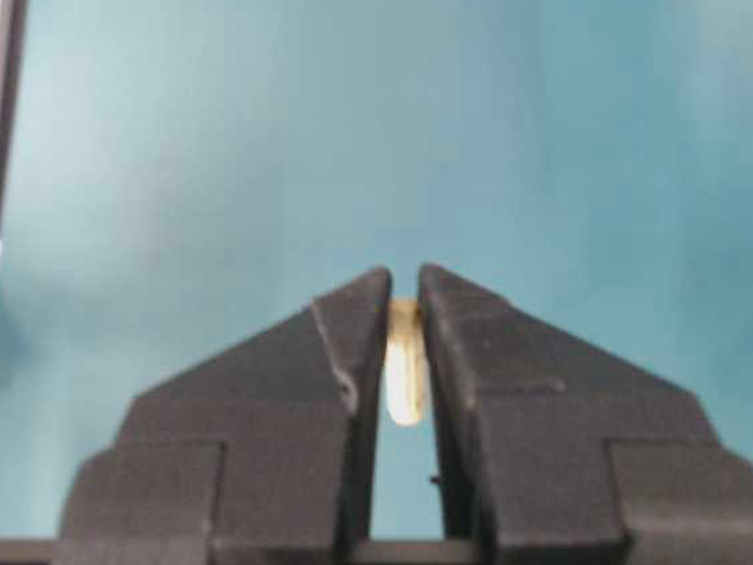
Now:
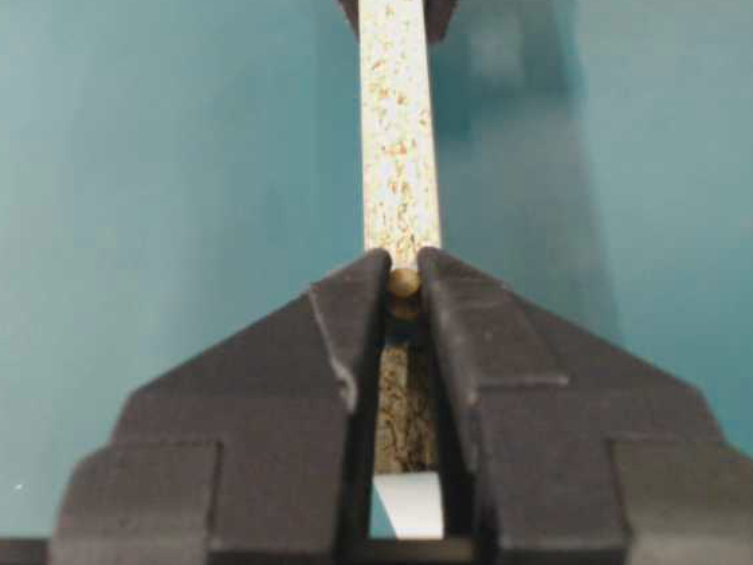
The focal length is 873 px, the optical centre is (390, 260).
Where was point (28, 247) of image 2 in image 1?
out of view
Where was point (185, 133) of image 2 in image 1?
out of view
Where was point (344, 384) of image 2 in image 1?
on the gripper
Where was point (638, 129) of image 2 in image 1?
out of view
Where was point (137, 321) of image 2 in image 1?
out of view
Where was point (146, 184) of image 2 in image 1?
out of view
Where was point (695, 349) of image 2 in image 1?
out of view
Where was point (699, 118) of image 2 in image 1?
out of view
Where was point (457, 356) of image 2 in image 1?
on the gripper
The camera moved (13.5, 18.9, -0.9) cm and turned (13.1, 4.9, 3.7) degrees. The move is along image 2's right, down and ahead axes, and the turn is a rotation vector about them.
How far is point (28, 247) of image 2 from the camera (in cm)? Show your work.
Same point in image 1: out of view, so can't triangulate
Estimated depth ≈ 22.0 cm
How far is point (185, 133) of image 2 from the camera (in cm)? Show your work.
Same point in image 1: out of view, so can't triangulate
Estimated depth ≈ 22.7 cm
